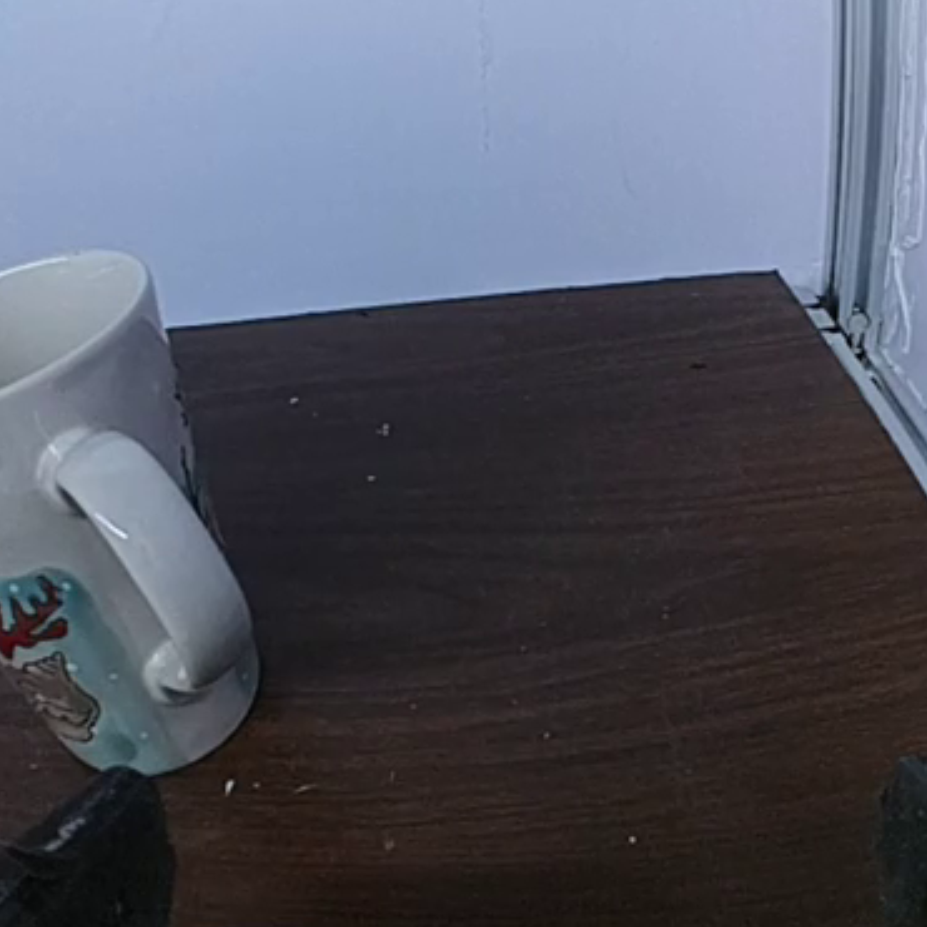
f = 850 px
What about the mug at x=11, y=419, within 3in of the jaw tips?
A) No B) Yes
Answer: A) No
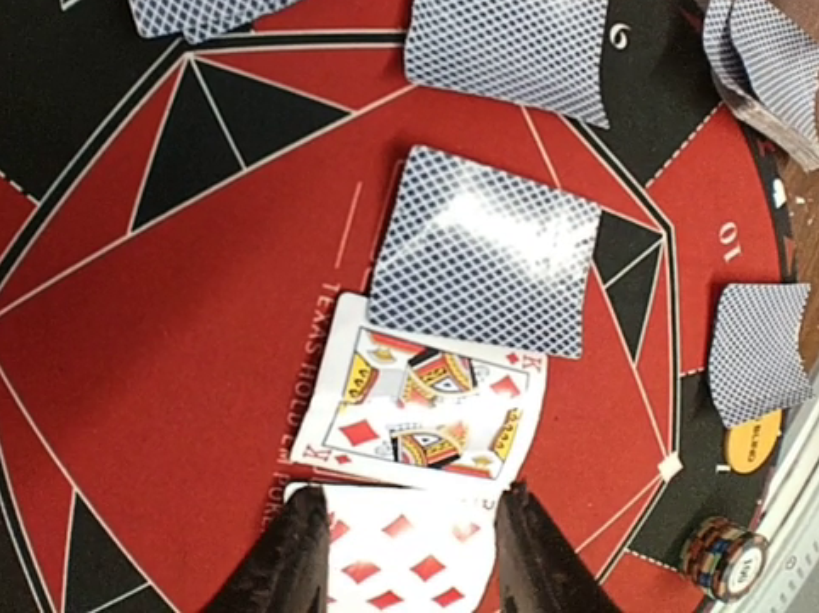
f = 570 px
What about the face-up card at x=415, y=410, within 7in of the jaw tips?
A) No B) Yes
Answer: B) Yes
